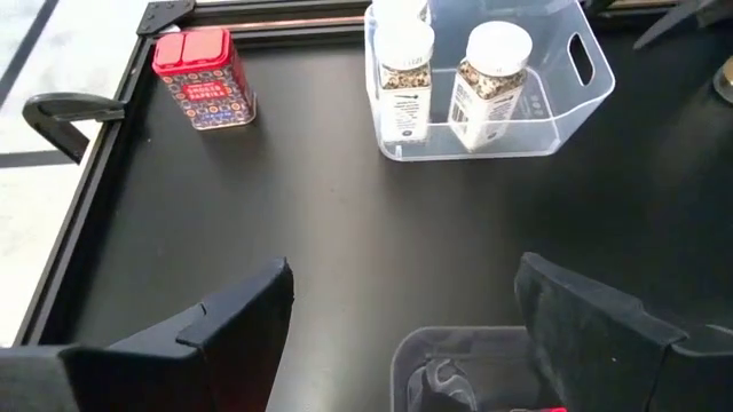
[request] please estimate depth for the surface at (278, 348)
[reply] 9.2cm
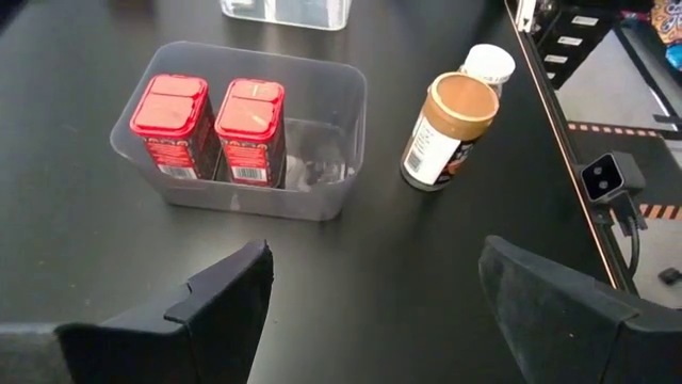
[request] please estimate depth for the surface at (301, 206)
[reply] 30.8cm
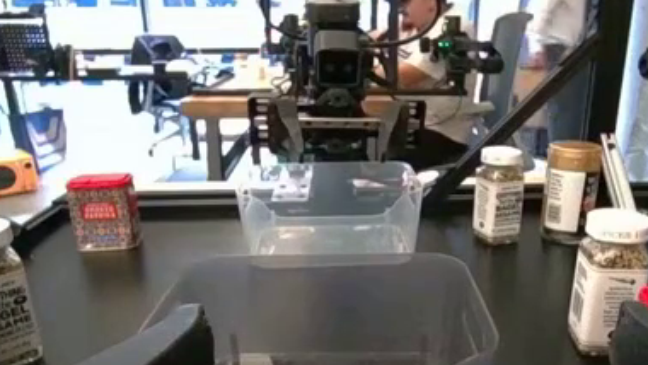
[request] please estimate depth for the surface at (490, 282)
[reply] 49.0cm
